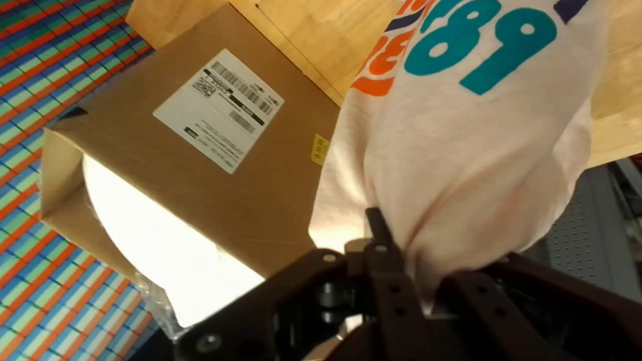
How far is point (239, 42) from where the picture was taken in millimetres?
508

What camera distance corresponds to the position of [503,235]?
0.123 metres

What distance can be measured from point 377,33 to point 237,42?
0.190 m

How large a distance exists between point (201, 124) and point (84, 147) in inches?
4.68

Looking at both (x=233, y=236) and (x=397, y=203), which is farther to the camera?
(x=233, y=236)

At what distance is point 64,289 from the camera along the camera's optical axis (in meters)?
0.661

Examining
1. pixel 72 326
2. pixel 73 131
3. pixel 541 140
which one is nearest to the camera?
pixel 541 140

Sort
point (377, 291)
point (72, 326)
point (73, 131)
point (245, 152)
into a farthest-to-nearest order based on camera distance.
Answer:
point (72, 326) → point (245, 152) → point (73, 131) → point (377, 291)

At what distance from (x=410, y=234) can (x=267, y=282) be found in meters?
0.059

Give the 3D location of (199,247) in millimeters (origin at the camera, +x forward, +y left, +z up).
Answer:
(384, 127, -69)

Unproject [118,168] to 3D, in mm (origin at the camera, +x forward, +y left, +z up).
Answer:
(337, 186, 13)

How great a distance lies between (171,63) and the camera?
421mm

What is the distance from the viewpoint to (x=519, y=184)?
12.8cm

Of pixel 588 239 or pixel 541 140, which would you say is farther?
pixel 588 239

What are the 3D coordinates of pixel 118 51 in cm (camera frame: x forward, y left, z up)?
(80.9, 44.8, 28.7)

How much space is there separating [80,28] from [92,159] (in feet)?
1.884

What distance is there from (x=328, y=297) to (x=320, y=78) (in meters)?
0.491

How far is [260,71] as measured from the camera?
1.669 ft

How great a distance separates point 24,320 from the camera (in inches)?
24.26

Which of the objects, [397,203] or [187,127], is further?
[187,127]

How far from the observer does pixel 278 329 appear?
3.77 inches

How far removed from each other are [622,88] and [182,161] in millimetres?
502

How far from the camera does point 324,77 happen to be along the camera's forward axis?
0.564m
